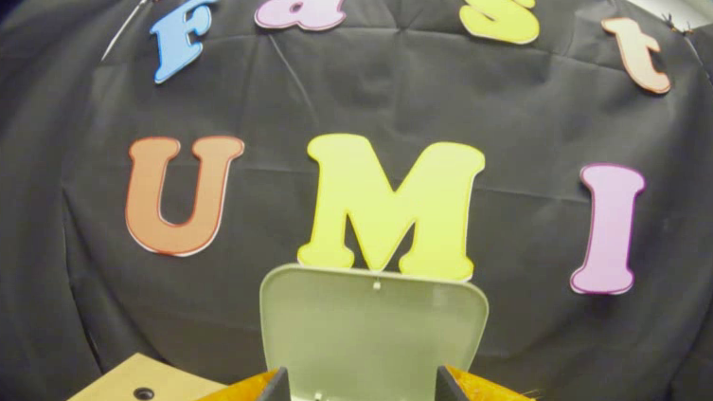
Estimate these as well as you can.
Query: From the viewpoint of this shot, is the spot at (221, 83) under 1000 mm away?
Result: Yes.
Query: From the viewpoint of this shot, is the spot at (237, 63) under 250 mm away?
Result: No.
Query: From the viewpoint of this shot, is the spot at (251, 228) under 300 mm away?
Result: No.
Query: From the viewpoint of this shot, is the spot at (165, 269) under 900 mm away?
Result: Yes.
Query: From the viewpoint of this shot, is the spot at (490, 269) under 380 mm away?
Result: No.
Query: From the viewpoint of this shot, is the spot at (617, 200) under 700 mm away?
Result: Yes.
